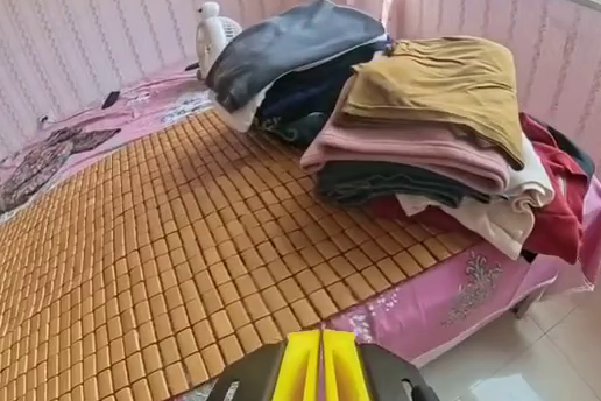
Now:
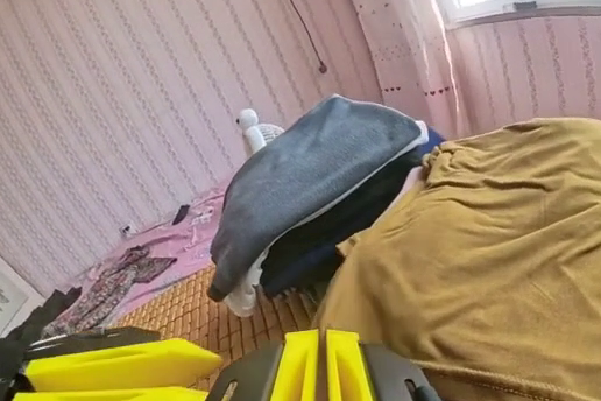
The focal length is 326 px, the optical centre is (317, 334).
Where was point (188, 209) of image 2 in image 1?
[118, 95]
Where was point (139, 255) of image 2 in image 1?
[71, 133]
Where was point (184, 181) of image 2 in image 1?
[112, 71]
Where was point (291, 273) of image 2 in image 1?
[283, 104]
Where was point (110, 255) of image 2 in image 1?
[27, 144]
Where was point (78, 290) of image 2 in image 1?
out of view
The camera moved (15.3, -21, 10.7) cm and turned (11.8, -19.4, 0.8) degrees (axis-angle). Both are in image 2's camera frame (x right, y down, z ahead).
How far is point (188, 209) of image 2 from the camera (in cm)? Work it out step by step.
Same point in image 1: (118, 95)
Lens distortion: too large to triangulate
Depth by eye ≈ 149.4 cm
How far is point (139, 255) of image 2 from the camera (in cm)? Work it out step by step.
Same point in image 1: (71, 133)
Lens distortion: too large to triangulate
Depth by eye ≈ 120.3 cm
